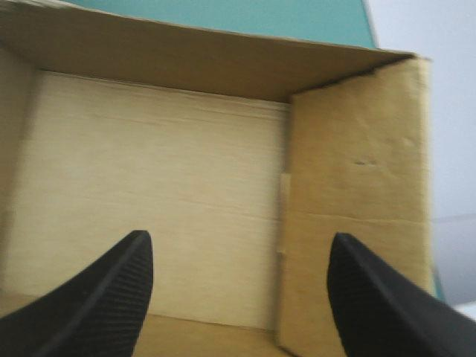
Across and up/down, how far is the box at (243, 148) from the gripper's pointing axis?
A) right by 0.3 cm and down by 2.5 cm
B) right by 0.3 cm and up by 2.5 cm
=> A
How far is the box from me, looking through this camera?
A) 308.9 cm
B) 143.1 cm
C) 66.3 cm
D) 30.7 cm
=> D
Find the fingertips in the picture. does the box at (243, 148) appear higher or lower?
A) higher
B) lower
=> A
